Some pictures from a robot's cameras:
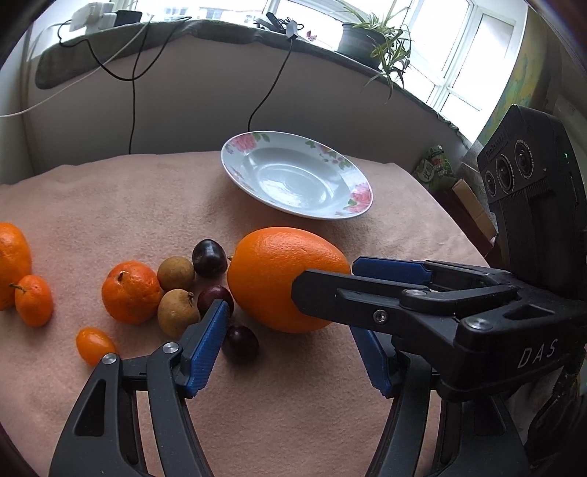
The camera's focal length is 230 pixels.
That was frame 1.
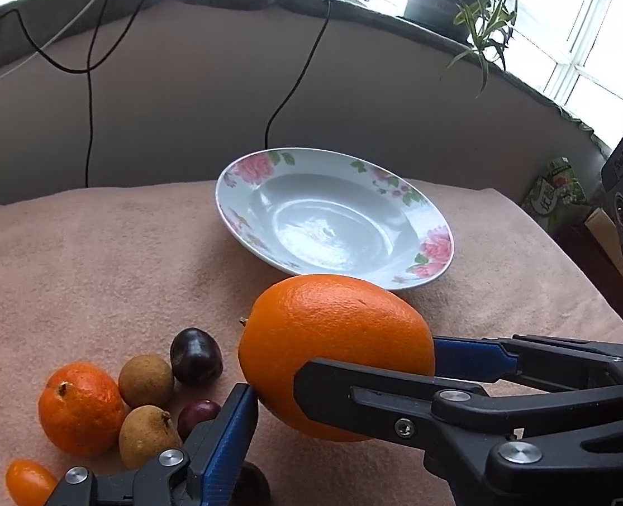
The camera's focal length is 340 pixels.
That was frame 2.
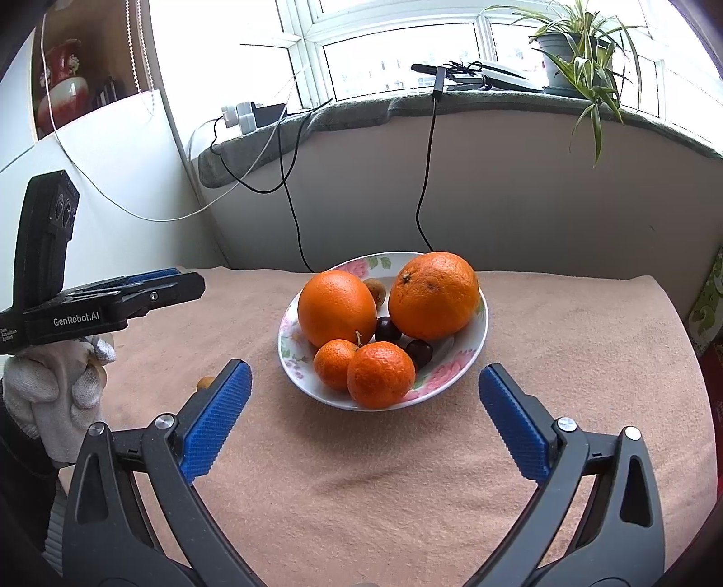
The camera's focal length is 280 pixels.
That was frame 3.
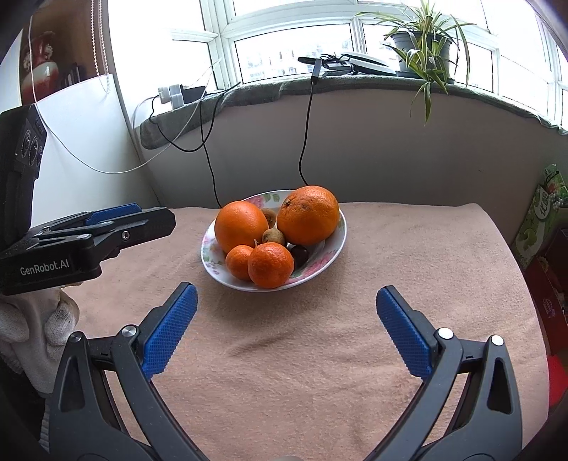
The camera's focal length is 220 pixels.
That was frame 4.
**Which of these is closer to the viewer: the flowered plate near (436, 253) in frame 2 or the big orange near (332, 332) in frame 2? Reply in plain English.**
The big orange is nearer the lens.

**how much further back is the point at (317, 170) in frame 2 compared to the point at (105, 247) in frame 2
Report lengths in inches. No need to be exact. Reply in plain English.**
I'd say 4 inches.

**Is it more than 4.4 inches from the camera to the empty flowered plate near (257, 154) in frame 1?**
yep

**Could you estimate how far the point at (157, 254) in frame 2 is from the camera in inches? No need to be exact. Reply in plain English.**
The depth is 8 inches.

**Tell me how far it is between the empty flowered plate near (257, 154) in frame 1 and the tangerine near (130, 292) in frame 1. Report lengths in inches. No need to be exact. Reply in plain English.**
9 inches or so.

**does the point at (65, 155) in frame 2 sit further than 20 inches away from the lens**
nope

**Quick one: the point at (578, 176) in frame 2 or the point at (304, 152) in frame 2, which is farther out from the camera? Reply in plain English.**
Looks like the point at (578, 176) in frame 2.

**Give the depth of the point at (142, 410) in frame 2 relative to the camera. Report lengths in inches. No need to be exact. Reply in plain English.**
5 inches.

